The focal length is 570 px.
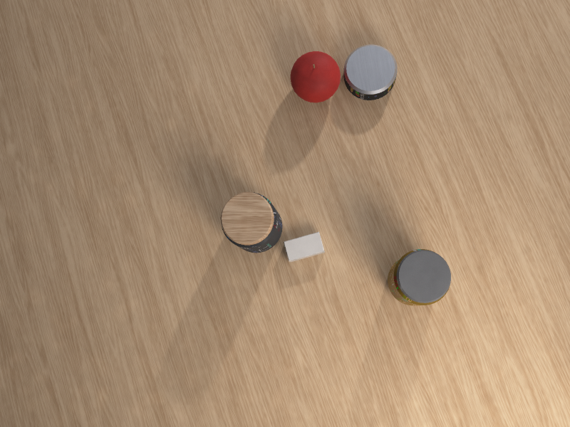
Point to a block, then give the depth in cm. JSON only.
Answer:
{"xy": [303, 247], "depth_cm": 88.2}

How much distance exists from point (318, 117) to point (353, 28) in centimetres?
16.8

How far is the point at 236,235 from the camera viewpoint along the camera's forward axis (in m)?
0.814

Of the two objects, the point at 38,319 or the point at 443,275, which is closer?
the point at 443,275

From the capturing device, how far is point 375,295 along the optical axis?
880mm

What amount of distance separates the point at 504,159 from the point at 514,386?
0.347 metres

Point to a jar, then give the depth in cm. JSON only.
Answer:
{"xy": [420, 277], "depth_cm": 74.2}

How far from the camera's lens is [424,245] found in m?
0.884

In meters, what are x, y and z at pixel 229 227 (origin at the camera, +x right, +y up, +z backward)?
(-0.081, -0.020, -0.817)

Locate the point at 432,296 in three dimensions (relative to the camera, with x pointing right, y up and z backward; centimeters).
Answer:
(19.3, -10.8, -73.7)

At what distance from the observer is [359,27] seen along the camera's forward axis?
37.59 inches

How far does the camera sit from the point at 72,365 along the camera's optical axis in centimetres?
91.1

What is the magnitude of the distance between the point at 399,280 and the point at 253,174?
0.315m

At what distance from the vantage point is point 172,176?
0.946 m

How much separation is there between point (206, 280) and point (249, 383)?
174mm

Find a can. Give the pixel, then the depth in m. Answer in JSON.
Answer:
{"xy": [370, 72], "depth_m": 0.903}

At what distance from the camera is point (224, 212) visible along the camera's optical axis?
0.821 m

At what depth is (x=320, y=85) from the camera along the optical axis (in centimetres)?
87.6

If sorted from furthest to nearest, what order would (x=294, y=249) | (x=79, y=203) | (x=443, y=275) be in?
(x=79, y=203)
(x=294, y=249)
(x=443, y=275)
